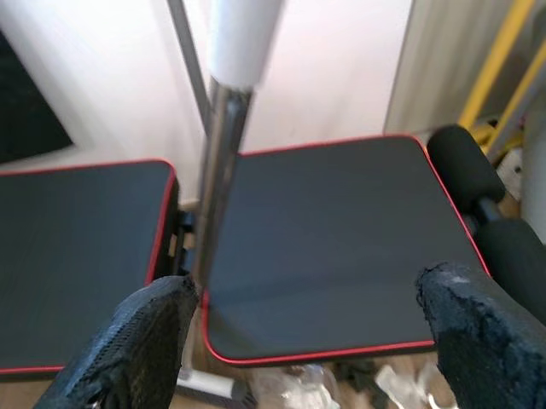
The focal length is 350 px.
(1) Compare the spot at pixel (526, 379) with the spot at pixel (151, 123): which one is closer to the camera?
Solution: Of the spot at pixel (526, 379) and the spot at pixel (151, 123), the camera is closer to the spot at pixel (526, 379).
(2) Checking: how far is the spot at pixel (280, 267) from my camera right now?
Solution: From the lens, the spot at pixel (280, 267) is about 34.0 cm away.
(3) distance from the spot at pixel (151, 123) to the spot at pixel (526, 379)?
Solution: The spot at pixel (151, 123) and the spot at pixel (526, 379) sit about 86.6 cm from each other.
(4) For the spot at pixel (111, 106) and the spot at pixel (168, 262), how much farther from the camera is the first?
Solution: The spot at pixel (111, 106) is farther from the camera than the spot at pixel (168, 262) by 36.9 cm.
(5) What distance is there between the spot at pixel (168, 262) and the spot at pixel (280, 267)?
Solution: As the crow flies, the spot at pixel (168, 262) to the spot at pixel (280, 267) is 13.5 cm.
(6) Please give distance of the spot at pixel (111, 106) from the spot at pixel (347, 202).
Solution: The straight-line distance between the spot at pixel (111, 106) and the spot at pixel (347, 202) is 62.3 cm.
